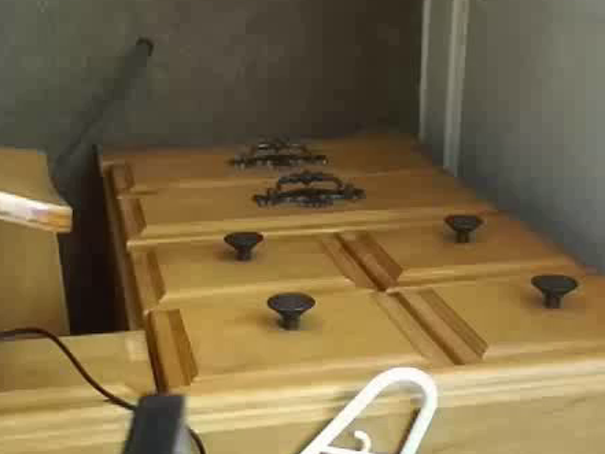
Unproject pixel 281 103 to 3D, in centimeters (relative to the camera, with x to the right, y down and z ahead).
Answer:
(-2.6, -15.0, 125.2)

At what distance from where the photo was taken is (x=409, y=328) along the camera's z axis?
643 mm

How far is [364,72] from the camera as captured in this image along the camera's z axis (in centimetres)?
126.3

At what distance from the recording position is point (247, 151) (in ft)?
3.858

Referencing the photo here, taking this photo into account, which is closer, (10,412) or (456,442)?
(10,412)

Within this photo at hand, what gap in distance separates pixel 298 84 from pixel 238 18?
0.353ft

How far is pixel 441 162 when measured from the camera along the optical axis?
1.174 meters

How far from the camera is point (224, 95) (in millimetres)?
1234

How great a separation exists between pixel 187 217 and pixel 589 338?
0.414 meters

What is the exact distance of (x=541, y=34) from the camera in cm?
95.8

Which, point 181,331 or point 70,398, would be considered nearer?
point 70,398

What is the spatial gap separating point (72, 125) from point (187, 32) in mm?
175

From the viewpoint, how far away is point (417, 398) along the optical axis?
559 mm

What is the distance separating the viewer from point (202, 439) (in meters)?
0.537

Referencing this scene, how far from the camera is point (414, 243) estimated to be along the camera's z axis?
82.7cm

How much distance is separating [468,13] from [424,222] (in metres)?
0.330

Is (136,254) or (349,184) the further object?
(349,184)

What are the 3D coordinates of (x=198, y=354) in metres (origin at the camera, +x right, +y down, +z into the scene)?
(-0.063, 0.077, 0.598)

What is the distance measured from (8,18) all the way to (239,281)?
575 mm

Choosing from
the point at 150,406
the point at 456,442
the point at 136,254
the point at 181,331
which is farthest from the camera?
the point at 136,254

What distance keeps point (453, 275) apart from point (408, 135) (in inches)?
22.47

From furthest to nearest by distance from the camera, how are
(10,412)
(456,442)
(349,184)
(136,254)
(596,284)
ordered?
(349,184), (136,254), (596,284), (456,442), (10,412)

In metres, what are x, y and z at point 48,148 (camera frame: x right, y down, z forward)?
(-0.304, -0.093, 1.208)
